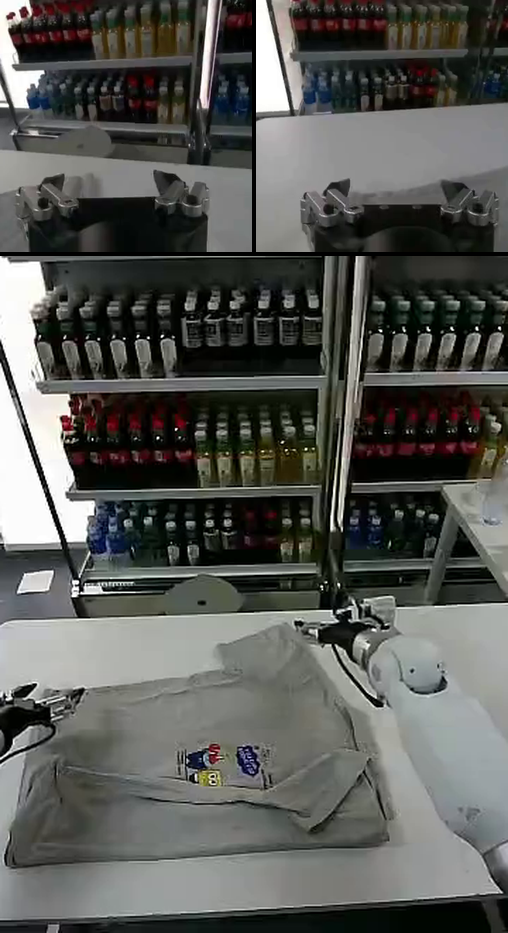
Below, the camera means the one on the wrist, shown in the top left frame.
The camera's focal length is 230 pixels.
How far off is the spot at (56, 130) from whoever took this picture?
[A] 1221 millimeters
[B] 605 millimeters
A
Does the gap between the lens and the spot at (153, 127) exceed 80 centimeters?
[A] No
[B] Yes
B
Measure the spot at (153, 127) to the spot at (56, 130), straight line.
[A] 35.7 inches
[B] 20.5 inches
B
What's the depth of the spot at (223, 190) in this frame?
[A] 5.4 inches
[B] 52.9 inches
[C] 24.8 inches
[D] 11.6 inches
D
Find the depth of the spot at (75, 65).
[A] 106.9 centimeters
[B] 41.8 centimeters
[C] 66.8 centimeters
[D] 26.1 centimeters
A
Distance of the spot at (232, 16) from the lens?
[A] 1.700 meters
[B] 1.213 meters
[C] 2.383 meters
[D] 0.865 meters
D
